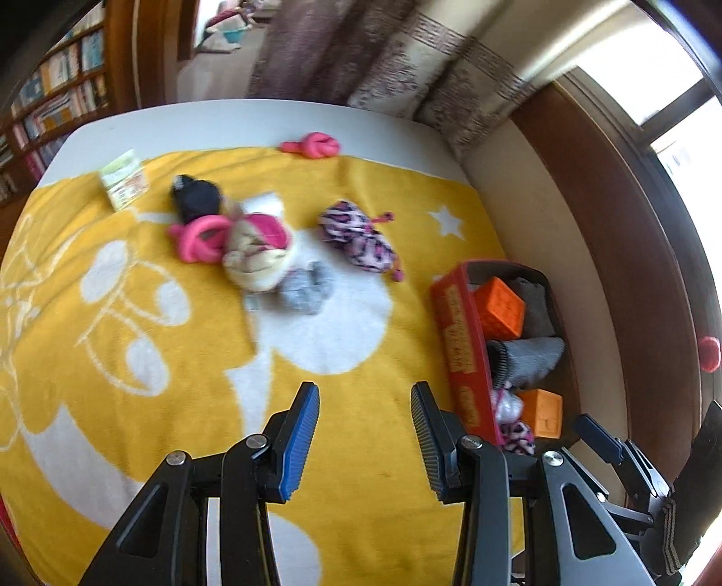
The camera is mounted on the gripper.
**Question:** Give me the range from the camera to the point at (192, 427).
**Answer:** 0.191 metres

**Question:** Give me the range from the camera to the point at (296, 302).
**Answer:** 0.230 metres

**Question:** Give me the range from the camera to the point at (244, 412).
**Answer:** 0.213 metres

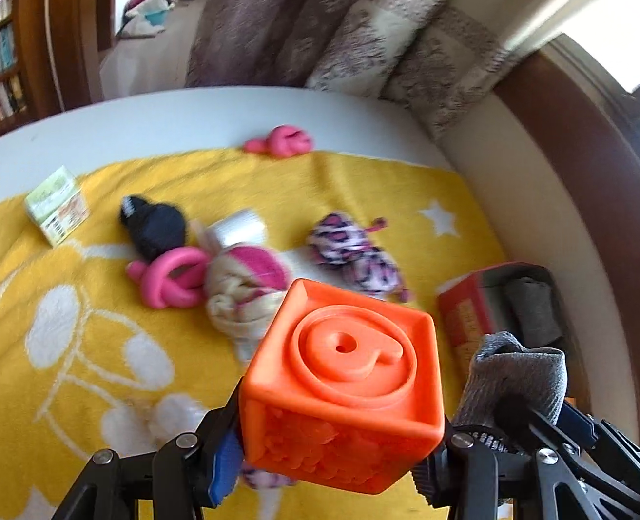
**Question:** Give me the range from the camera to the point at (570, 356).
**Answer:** 0.277 metres

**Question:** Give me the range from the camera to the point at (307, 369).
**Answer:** 0.077 metres

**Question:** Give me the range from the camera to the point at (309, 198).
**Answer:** 0.324 metres

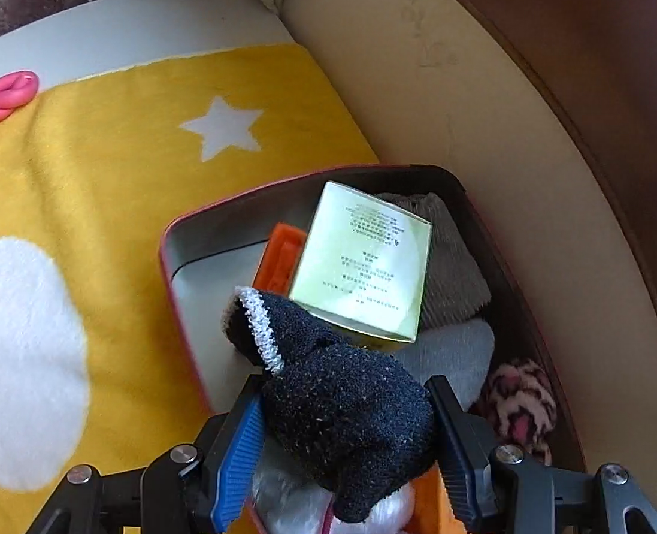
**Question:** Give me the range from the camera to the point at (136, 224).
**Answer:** 0.213 metres

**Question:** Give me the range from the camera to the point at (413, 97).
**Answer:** 0.243 metres

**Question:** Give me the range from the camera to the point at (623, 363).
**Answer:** 0.156 metres

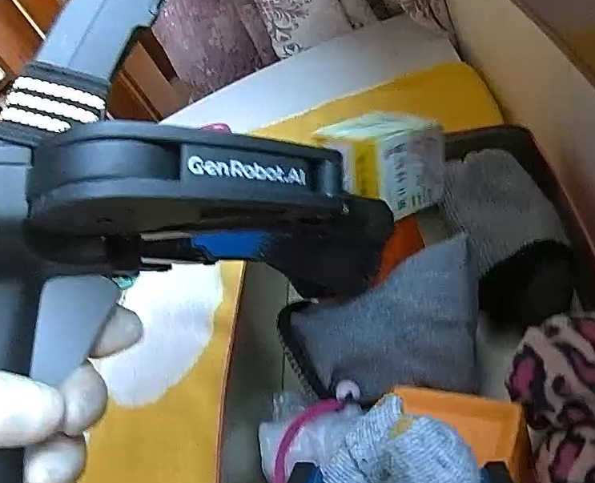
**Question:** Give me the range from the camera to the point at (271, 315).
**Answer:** 0.281 metres

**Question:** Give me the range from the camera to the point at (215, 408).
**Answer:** 0.290 metres

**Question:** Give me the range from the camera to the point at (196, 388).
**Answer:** 0.313 metres

